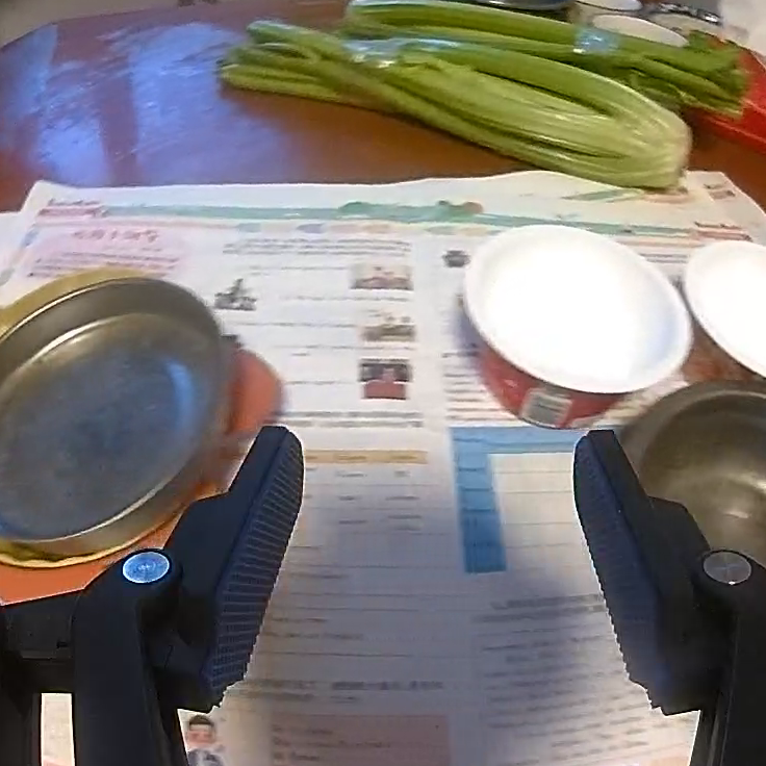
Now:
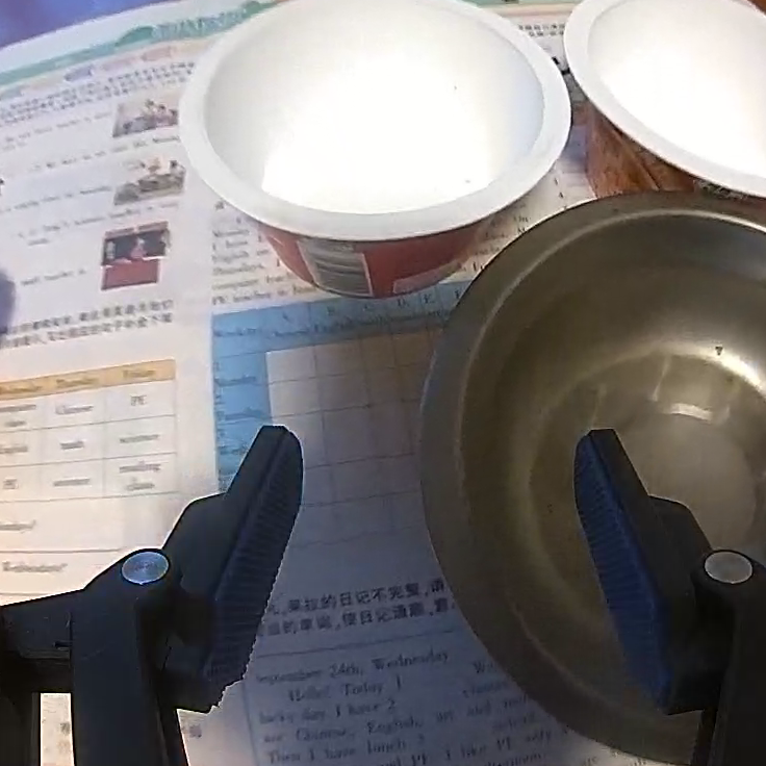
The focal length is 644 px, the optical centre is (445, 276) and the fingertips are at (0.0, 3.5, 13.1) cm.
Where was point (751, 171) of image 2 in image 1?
out of view
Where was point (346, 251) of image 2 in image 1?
[560, 395]
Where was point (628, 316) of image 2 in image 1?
[705, 453]
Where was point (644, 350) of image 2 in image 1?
[712, 474]
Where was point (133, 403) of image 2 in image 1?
[396, 475]
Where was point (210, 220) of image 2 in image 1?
[439, 364]
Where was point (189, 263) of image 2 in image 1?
[429, 391]
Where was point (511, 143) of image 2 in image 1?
[651, 342]
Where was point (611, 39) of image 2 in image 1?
[710, 280]
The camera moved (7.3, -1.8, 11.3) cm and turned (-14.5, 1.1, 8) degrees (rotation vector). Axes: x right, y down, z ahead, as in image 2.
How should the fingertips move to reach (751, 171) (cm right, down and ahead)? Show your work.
In image 1: out of view, so can't triangulate
Estimated depth ≈ 23.5 cm
Right of the camera ≈ 12.3 cm
Down from the camera ≈ -4.2 cm
From the fingertips = (right, down, depth) - fingertips = (12.3, -4.2, 23.5) - (0.0, 3.5, 13.1) = (12.3, -7.7, 10.4) cm
Would closing now pinch that exact spot? no
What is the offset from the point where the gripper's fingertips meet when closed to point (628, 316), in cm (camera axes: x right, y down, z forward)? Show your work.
In image 1: (705, 453)
Lens distortion: too large to triangulate
Estimated depth ≈ 17.4 cm
Right of the camera ≈ 5.1 cm
Down from the camera ≈ 1.1 cm
From the fingertips = (right, down, depth) - fingertips = (5.1, 1.1, 17.4) - (0.0, 3.5, 13.1) = (5.1, -2.4, 4.3) cm
Would closing now pinch that exact spot? no
